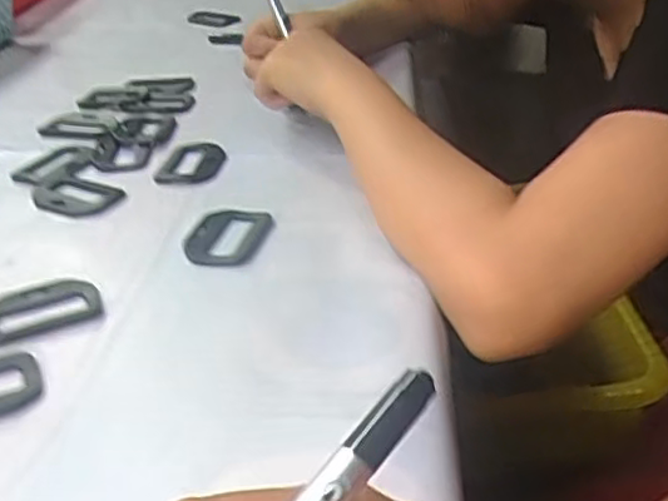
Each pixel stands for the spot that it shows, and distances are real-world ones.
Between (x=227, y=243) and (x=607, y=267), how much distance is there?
0.21 metres

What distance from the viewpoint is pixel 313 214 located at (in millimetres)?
485

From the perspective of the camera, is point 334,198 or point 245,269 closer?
point 245,269

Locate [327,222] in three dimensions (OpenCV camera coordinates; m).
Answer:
(-0.004, -0.017, 0.475)

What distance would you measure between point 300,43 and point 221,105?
10.6cm

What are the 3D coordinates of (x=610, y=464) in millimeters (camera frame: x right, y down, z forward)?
(211, 163, 611)

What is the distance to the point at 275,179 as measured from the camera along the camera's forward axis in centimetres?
52.7

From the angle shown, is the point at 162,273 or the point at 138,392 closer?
the point at 138,392

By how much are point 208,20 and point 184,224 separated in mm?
465

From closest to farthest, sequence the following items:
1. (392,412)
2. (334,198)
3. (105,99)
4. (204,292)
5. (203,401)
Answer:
(392,412)
(203,401)
(204,292)
(334,198)
(105,99)

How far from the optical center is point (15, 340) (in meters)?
0.38

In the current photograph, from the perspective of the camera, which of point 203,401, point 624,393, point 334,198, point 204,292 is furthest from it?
point 624,393

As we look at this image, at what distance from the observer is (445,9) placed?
553 mm

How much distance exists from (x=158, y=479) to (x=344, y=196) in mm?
242

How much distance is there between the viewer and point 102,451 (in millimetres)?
319

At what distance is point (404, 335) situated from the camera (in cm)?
37.8

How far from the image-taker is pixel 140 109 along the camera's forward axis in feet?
2.11

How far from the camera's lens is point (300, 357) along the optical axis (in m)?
0.37

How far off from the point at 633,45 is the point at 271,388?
1.187ft

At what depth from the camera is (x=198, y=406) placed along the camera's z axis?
34.3cm

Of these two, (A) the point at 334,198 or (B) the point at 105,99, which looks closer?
(A) the point at 334,198

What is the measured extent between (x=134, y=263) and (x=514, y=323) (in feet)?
0.69

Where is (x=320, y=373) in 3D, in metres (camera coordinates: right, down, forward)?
(-0.006, 0.056, 0.353)
